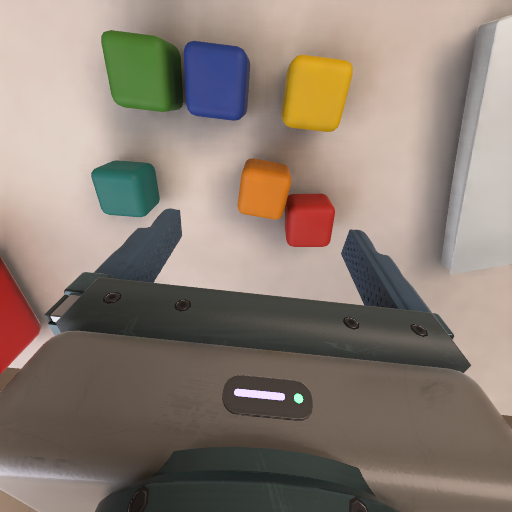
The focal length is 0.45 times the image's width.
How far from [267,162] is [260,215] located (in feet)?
0.180

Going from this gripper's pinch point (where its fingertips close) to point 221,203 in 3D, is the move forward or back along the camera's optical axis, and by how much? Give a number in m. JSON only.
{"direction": "forward", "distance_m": 0.124}

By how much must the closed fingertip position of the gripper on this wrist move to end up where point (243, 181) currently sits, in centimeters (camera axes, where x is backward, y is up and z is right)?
(-6.2, 5.4, -1.7)

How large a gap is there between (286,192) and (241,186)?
0.142 ft

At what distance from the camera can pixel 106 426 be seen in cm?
4.4

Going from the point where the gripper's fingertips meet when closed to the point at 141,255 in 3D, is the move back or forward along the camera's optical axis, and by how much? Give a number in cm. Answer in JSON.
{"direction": "back", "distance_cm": 5.2}

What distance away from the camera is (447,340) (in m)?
0.070

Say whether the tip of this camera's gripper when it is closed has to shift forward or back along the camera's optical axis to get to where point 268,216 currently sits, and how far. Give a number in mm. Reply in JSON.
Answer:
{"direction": "forward", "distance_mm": 80}

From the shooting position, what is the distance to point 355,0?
0.189m

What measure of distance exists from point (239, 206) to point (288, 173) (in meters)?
0.057

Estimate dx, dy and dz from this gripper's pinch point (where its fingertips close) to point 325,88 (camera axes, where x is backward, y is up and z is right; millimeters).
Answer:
(-19, 110, 47)

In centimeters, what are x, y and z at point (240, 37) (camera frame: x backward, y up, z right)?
(-20.4, 18.5, -1.3)

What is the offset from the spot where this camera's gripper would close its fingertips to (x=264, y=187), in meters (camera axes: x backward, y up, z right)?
(-0.063, 0.048, 0.003)

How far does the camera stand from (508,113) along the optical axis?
202mm

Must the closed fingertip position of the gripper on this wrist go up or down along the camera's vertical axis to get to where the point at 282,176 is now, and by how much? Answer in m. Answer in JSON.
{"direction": "up", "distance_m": 0.057}

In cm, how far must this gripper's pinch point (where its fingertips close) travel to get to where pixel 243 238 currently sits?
15.1

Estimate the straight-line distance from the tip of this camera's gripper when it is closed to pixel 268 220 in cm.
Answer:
13.7

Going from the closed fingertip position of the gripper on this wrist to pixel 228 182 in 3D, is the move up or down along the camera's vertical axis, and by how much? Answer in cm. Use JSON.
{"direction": "up", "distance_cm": 6.7}

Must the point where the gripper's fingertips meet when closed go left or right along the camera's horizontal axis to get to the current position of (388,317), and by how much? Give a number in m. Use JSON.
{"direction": "right", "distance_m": 0.036}

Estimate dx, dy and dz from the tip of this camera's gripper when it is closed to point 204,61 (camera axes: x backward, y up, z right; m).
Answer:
(-0.013, 0.126, -0.043)
